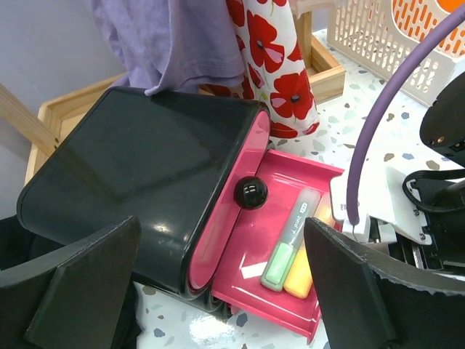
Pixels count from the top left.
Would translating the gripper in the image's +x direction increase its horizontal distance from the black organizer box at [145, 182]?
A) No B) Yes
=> B) Yes
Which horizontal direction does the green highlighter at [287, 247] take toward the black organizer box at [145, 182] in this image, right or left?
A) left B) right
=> A) left
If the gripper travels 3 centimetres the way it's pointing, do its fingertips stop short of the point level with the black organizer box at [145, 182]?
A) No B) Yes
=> B) Yes
